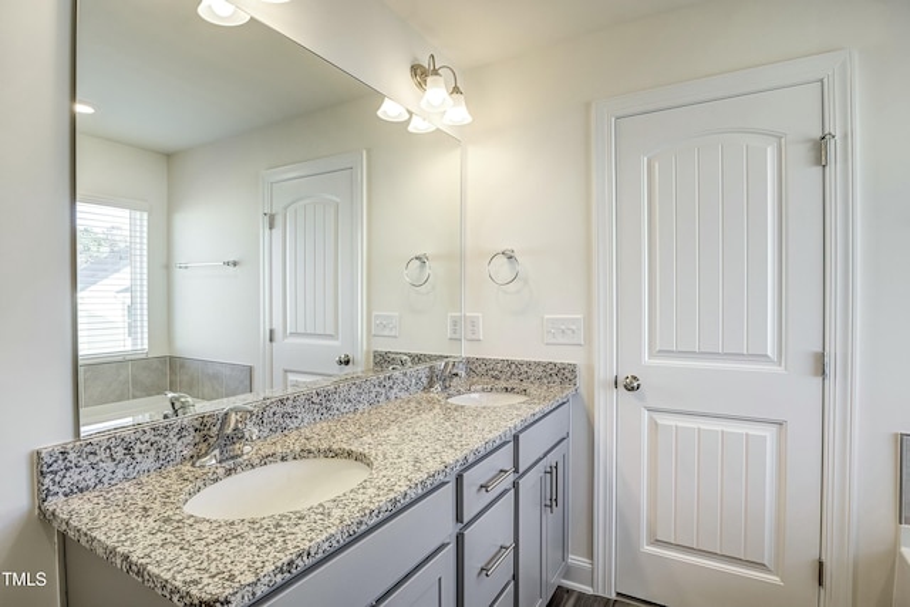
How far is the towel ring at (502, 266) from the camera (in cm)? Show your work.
Edges: (504, 249), (504, 286)
Real span ≈ 17.5 cm
Span in pixels = 286 - 249 = 37 px
Focal length ≈ 470 px
Distance from the camera = focal length * real span / span in pixels = 470 * 17.5 / 37 = 222.3 cm
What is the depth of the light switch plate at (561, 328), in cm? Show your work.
Edges: (543, 330), (584, 330)
Real span ≈ 17.7 cm
Span in pixels = 584 - 543 = 41 px
Distance from the camera = focal length * real span / span in pixels = 470 * 17.7 / 41 = 202.9 cm
